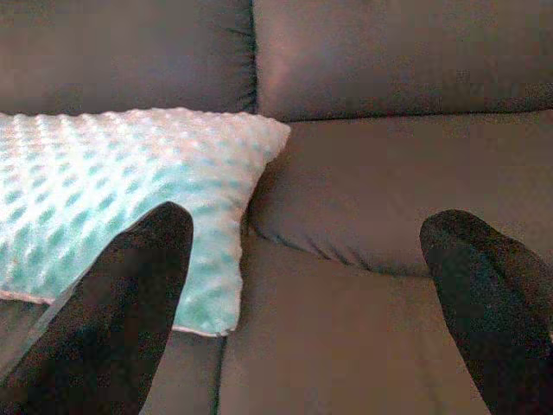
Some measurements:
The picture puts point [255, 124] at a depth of three hundred thirty-five millimetres.
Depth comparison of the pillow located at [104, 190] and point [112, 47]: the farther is point [112, 47].
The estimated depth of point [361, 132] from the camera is five hundred fourteen millimetres.
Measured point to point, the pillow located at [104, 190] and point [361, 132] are three hundred seventy-four millimetres apart.
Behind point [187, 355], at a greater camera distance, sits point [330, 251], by eighty-nine millimetres.
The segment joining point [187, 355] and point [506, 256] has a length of two hundred twenty-two millimetres.
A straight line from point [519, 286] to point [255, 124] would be two hundred ninety-three millimetres long.
